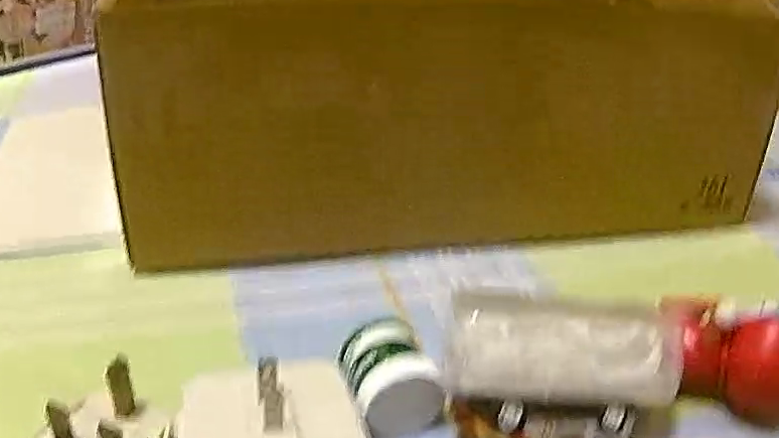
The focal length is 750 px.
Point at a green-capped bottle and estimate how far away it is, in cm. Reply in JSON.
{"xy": [388, 369], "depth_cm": 25.6}
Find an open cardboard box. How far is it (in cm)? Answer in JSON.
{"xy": [438, 86], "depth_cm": 30.8}
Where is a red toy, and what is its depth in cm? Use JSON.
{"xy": [755, 358], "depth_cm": 25.5}
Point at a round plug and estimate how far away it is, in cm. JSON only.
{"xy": [93, 428], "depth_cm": 23.7}
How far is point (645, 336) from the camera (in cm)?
26.2
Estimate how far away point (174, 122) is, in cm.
29.8
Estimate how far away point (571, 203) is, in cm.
36.1
